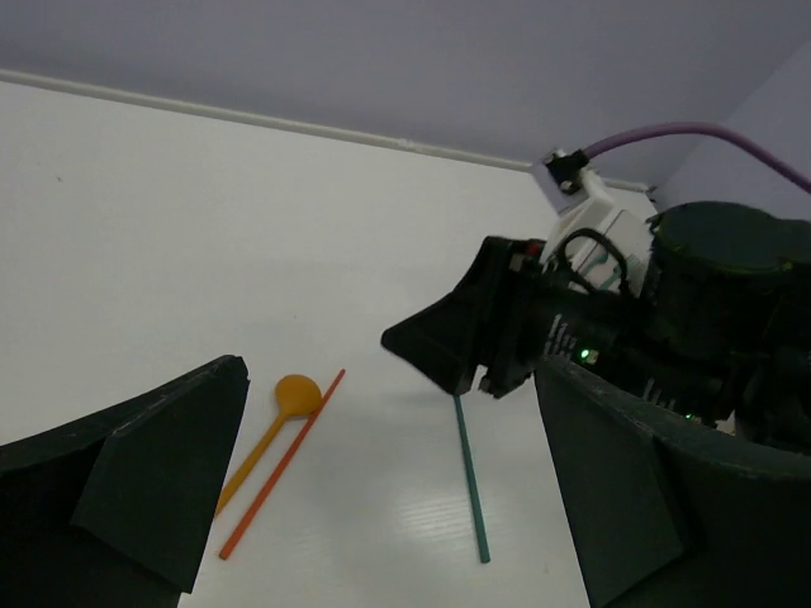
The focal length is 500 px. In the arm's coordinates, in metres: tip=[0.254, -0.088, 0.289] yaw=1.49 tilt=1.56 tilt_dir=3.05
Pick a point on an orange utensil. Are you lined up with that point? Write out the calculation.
Orange utensil: at (297, 392)
Going straight down, the gripper lands at: (261, 560)
Gap right in the image ≈ 0.006 m
Gap up in the image ≈ 0.132 m
Image right, in the arm's axes = (cos(yaw), sin(yaw)) = (cos(1.49), sin(1.49)) = (0.081, 0.997)
Image up, in the arm's axes = (-sin(yaw), cos(yaw)) = (-0.997, 0.081)
Move = gap right * image right + gap up * image up = 0.006 * (0.081, 0.997) + 0.132 * (-0.997, 0.081) = (-0.131, 0.017) m
Target = tip + move = (0.254, -0.088) + (-0.131, 0.017) = (0.123, -0.071) m
Distance to move = sqrt((-0.131)^2 + 0.017^2) = 0.132 m
Lined up (within 0.02 m)? 0.132 >= 0.02, so no
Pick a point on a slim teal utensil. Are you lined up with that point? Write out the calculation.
Slim teal utensil: at (469, 456)
Going straight down, the gripper lands at: (261, 560)
Gap right in the image ≈ 0.175 m
Gap up in the image ≈ 0.101 m
Image right, in the arm's axes = (cos(yaw), sin(yaw)) = (cos(1.49), sin(1.49)) = (0.081, 0.997)
Image up, in the arm's axes = (-sin(yaw), cos(yaw)) = (-0.997, 0.081)
Move = gap right * image right + gap up * image up = 0.175 * (0.081, 0.997) + 0.101 * (-0.997, 0.081) = (-0.087, 0.183) m
Target = tip + move = (0.254, -0.088) + (-0.087, 0.183) = (0.167, 0.095) m
Distance to move = sqrt((-0.087)^2 + 0.183^2) = 0.203 m
Lined up (within 0.02 m)? 0.203 >= 0.02, so no
